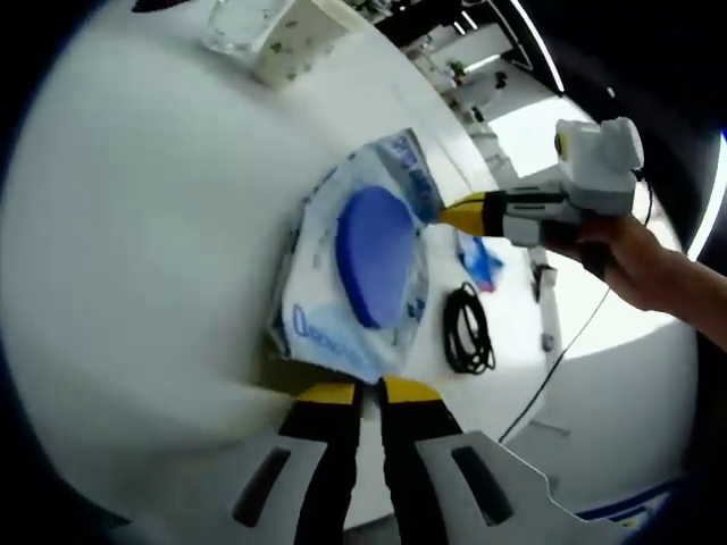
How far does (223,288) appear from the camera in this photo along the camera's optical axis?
9.6 centimetres

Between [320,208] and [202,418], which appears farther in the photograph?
[320,208]

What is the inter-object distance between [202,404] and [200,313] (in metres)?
0.041

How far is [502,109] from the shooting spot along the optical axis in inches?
134.80

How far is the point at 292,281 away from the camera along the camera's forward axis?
0.374ft

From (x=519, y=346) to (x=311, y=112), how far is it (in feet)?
2.274

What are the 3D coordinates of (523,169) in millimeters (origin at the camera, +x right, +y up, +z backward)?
(2263, 1525, -2831)

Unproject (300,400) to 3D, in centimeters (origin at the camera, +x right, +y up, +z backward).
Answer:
(-2.9, -5.3, -8.6)

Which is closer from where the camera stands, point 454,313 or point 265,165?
point 265,165

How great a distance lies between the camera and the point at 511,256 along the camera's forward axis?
772 mm

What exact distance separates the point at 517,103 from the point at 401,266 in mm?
5293

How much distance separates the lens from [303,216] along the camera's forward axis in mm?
129

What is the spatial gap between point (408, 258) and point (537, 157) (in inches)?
153.99

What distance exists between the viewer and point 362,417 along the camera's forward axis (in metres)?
0.134

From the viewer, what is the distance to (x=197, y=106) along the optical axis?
0.306 feet

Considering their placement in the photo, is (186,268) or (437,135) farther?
(437,135)

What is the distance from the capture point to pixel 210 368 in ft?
0.268

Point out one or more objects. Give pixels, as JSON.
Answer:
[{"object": "coiled black cable", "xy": [467, 332]}]
